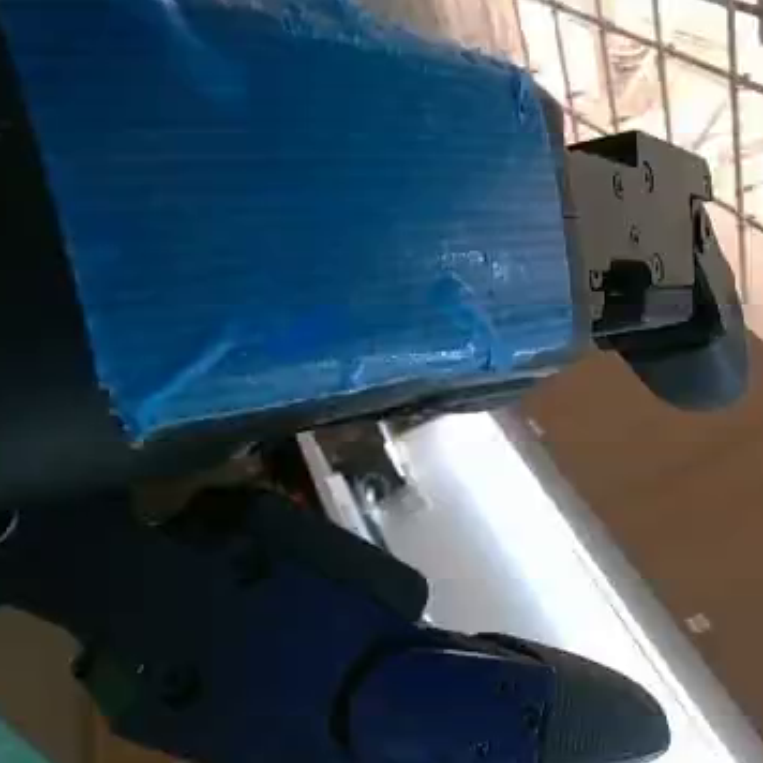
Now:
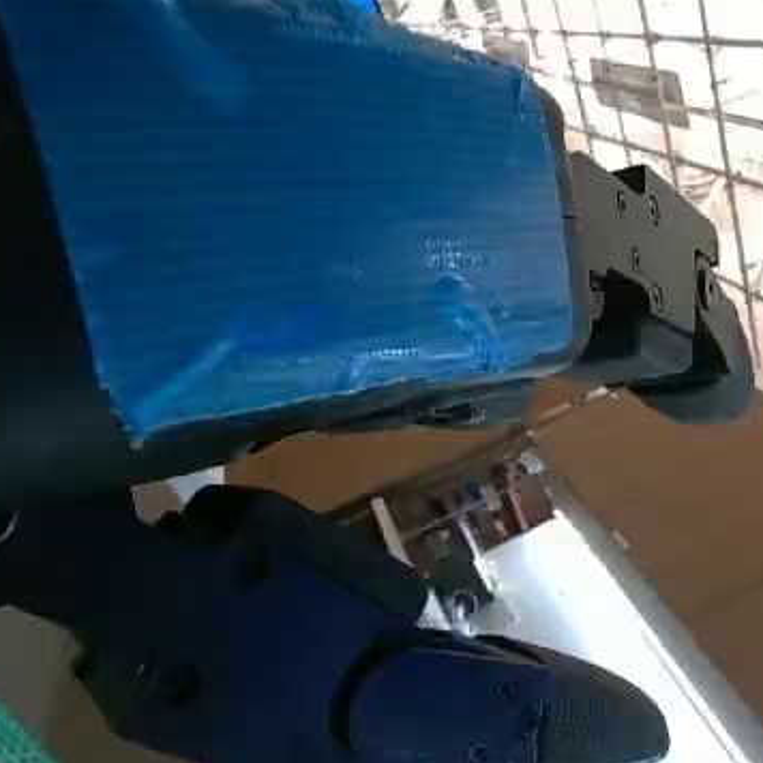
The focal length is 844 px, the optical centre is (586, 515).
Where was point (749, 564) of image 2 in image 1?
[661, 456]
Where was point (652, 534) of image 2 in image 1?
[567, 423]
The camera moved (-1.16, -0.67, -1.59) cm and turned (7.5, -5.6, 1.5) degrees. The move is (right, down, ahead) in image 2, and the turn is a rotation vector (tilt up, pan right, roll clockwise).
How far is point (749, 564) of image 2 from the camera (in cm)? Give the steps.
In image 1: (661, 456)
Lens distortion: small
Without the rotation = (661, 456) rotated by (-7.5, 5.6, -1.5) degrees = (745, 564)
Disparity in x = 745 - 749 = -4 px, too small to triangulate
Depth: about 267.5 cm
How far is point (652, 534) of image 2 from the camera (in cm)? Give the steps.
In image 1: (567, 423)
Lens distortion: small
Without the rotation = (567, 423) rotated by (-7.5, 5.6, -1.5) degrees = (649, 533)
Disparity in x = 649 - 652 = -3 px, too small to triangulate
Depth: about 292.3 cm
